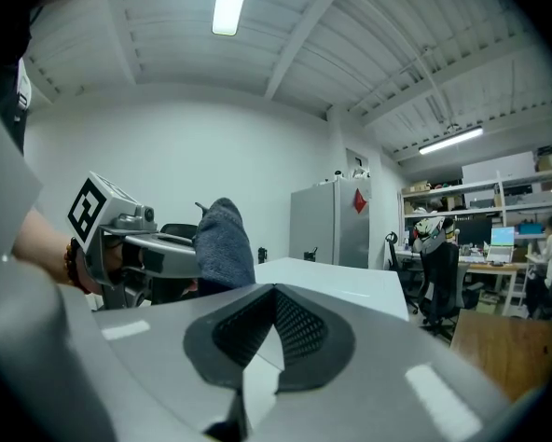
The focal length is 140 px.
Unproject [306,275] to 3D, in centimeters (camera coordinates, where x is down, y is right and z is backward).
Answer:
(17.0, 9.3, -41.7)

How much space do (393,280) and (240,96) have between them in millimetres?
2002

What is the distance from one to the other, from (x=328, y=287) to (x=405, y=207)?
3.250 m

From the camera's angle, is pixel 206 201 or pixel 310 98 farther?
pixel 310 98

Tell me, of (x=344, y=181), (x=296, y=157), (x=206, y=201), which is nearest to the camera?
(x=344, y=181)

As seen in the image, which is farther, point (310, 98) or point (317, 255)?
point (310, 98)

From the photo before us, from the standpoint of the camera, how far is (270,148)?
1.387 metres

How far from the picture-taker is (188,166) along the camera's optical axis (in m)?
1.093

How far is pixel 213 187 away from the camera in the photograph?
1175mm

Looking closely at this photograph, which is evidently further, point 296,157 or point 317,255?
point 296,157

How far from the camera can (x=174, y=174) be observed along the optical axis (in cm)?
104.7

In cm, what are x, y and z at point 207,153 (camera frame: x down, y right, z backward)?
(-62.4, -64.0, -115.3)

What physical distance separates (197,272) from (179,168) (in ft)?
4.353

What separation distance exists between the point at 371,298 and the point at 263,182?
1.279m

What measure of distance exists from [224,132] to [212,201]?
27.86 inches

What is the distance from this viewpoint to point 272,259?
1.367 m

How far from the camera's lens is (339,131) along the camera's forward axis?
4.997ft

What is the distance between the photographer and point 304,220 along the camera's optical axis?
1.178 m

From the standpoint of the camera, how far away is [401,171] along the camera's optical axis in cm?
262.8

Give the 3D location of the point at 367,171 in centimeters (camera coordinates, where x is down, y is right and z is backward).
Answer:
(-67.7, 126.4, -166.2)

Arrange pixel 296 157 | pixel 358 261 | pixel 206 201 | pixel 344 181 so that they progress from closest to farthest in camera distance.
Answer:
pixel 344 181
pixel 358 261
pixel 206 201
pixel 296 157

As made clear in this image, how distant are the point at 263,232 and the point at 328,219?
0.635 meters

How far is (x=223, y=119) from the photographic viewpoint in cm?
120.0
